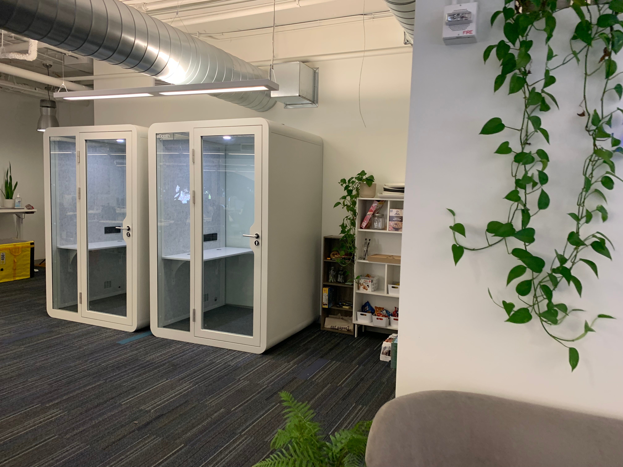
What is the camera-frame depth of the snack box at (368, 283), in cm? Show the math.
Opposite edges: (357, 282), (378, 282)
Actual size across the view ≈ 21.5 cm
Apparent size = 378 - 357 = 21 px
Focal length ≈ 450 px
Depth = focal length · actual size / apparent size = 450 · 21.5 / 21 = 460.7 cm
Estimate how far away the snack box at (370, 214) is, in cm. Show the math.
Opposite edges: (382, 200), (361, 228)
Actual size across the view ≈ 35.6 cm
Apparent size = √((382 - 361)² + (228 - 200)²) = 35 px
Depth = focal length · actual size / apparent size = 450 · 35.6 / 35 = 457.7 cm
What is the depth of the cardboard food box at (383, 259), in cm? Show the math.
Opposite edges: (367, 257), (400, 260)
Actual size across the view ≈ 32.9 cm
Apparent size = √((400 - 367)² + (260 - 257)²) = 33 px
Depth = focal length · actual size / apparent size = 450 · 32.9 / 33 = 448.6 cm
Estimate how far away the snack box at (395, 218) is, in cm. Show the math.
Opposite edges: (396, 208), (395, 231)
Actual size across the view ≈ 21.7 cm
Apparent size = √((396 - 395)² + (231 - 208)²) = 23 px
Depth = focal length · actual size / apparent size = 450 · 21.7 / 23 = 424.6 cm
